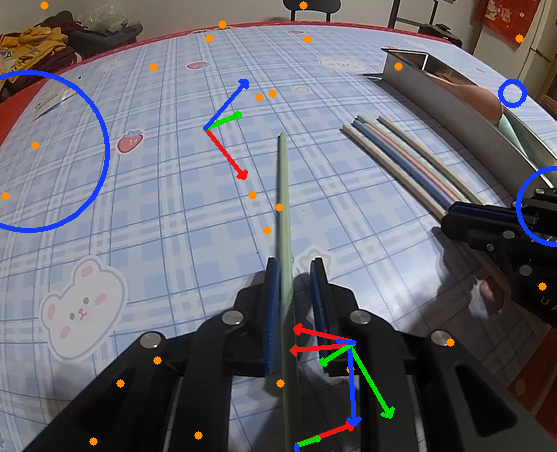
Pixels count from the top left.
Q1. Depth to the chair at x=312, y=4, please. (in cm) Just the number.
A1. 81.2

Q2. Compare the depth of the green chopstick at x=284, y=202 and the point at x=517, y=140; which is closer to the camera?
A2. green chopstick at x=284, y=202

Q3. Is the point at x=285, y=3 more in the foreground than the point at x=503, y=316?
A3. no

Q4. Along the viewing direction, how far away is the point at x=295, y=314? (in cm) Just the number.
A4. 12.2

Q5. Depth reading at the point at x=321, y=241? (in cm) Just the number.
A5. 14.4

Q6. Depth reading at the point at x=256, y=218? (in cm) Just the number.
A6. 15.2

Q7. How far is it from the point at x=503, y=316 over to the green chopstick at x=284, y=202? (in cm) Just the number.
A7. 16.1

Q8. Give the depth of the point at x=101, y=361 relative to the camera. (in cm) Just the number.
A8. 9.8

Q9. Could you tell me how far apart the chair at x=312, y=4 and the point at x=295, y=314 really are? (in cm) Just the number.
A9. 118.6

